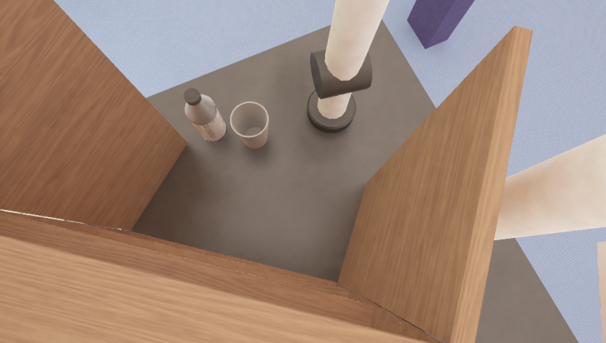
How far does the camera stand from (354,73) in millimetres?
594

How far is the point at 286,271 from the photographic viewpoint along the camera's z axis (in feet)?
2.38

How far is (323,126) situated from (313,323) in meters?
0.61

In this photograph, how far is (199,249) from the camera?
0.73 meters

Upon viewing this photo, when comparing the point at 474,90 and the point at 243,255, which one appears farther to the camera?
the point at 243,255

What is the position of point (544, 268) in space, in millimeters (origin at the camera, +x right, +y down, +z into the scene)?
(1186, 476, 1660)

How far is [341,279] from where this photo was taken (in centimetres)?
68.5

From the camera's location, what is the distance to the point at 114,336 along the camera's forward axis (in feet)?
0.64

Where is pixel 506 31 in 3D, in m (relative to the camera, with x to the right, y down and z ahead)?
(1.200, -0.829, 1.993)

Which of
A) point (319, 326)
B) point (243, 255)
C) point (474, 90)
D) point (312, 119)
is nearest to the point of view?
point (319, 326)

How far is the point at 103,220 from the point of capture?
2.066 feet

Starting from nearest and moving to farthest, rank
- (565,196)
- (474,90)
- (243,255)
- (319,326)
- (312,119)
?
(319,326)
(565,196)
(474,90)
(243,255)
(312,119)

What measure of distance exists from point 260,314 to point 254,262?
54.7 cm

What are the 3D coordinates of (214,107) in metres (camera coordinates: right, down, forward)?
(-0.180, -0.129, 0.682)

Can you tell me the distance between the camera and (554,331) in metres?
0.71

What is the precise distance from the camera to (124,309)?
0.20 m

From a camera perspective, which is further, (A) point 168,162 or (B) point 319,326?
(A) point 168,162

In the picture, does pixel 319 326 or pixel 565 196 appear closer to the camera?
pixel 319 326

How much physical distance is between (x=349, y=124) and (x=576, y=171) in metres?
0.58

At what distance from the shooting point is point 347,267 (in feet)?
2.15

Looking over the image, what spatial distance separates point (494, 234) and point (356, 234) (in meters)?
0.48

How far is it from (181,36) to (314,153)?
1538 millimetres

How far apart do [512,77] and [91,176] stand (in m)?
0.58
